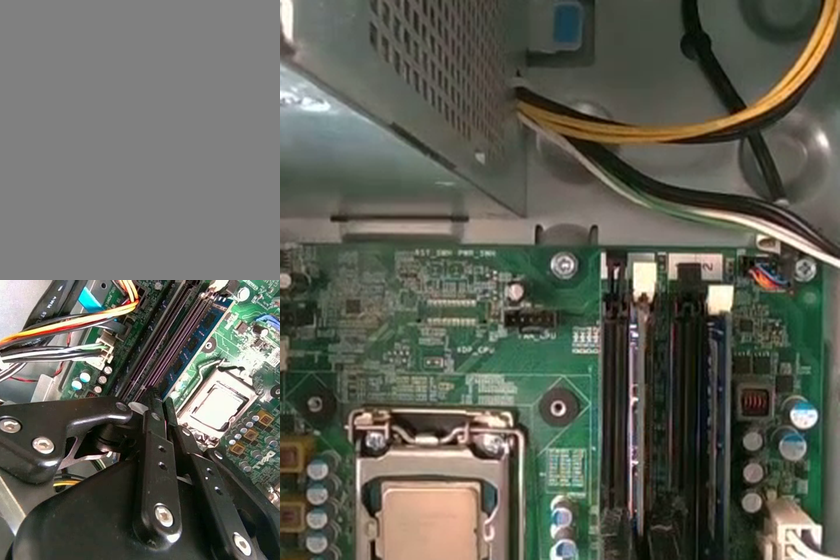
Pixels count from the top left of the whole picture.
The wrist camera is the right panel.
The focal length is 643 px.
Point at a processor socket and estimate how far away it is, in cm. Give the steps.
Pixel: (429, 528)
Edge pixels: (379, 534), (481, 537)
Apparent size = √((481 - 379)² + (537 - 534)²) = 102 px
Real size ≈ 3.1 cm
Distance from the camera = focal length · real size / apparent size = 643 · 3.1 / 102 = 19.5 cm
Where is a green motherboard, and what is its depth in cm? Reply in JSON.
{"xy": [455, 326], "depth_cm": 19.6}
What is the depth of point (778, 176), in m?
0.200
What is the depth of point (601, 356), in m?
0.194
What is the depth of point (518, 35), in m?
0.181
